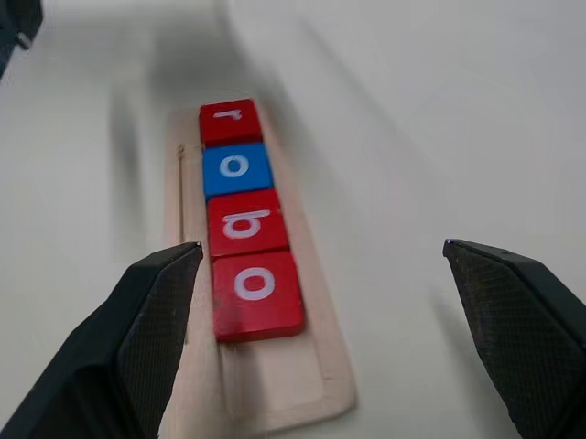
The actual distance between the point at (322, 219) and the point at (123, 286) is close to 111 millimeters.
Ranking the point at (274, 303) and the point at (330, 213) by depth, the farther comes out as the point at (330, 213).
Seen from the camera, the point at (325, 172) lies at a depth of 186 millimeters.
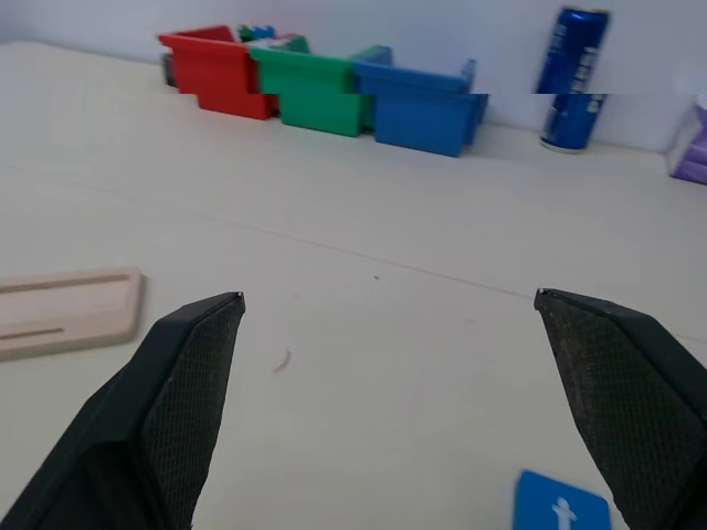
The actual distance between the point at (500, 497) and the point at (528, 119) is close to 547 millimeters.
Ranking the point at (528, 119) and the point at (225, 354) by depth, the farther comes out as the point at (528, 119).
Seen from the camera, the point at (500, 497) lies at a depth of 167 millimeters.
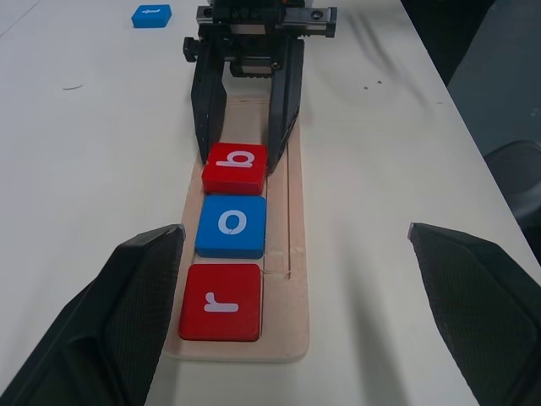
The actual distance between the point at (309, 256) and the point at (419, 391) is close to 68 millimeters.
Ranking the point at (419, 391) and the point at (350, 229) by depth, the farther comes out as the point at (350, 229).
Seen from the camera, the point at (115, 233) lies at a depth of 170 millimeters.
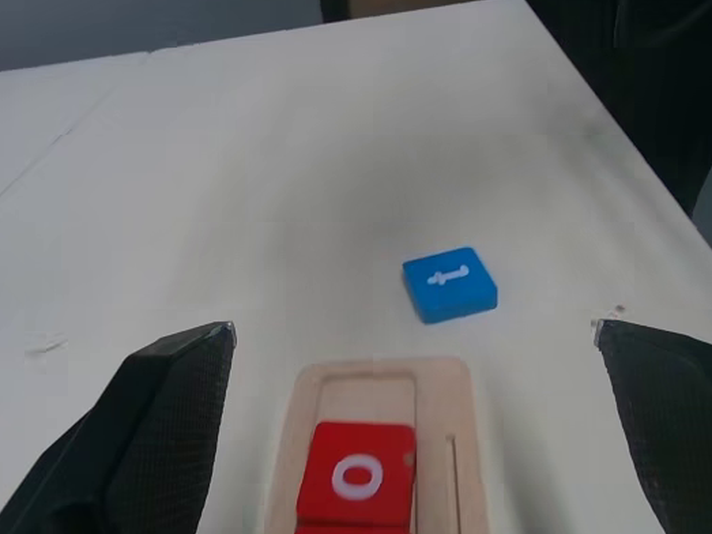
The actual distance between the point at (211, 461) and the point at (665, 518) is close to 74 millimeters.
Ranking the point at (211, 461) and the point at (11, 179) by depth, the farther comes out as the point at (11, 179).
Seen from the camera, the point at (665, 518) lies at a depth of 80 millimeters.
